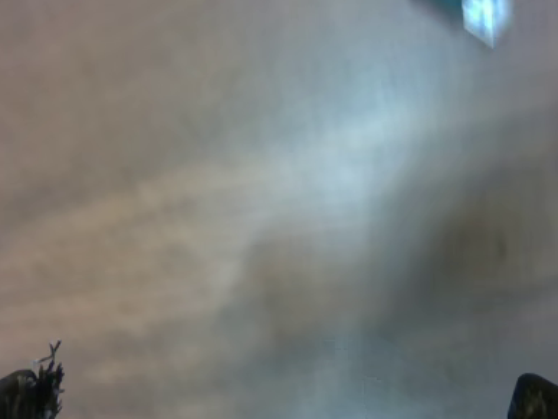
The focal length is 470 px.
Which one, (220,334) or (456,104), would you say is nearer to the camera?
(456,104)

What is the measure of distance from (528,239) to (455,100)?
52mm

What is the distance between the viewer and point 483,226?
0.155 metres

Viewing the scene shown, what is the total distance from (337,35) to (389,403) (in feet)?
0.437

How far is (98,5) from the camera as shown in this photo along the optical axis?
188mm

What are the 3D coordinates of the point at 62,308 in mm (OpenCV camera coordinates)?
(-94, 43, 202)

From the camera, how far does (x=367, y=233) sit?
0.166 meters

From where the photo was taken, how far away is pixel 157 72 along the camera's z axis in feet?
0.600

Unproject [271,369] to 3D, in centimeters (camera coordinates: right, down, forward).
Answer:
(-0.3, 6.2, 17.9)

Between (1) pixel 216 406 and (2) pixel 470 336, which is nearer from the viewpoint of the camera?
(2) pixel 470 336

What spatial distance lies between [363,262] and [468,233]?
0.121 feet

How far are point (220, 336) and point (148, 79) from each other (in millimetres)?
104

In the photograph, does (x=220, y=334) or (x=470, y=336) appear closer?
(x=470, y=336)

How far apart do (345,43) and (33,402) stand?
0.140 m

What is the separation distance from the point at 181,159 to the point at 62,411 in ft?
0.418

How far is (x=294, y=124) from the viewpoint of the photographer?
170 mm

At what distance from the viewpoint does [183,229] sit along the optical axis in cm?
18.5

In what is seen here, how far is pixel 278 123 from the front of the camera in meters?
0.172

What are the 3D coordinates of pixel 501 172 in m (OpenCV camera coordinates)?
(0.073, -0.012, 0.153)

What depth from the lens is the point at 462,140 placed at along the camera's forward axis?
155 mm

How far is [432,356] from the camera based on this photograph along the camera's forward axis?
0.162 metres
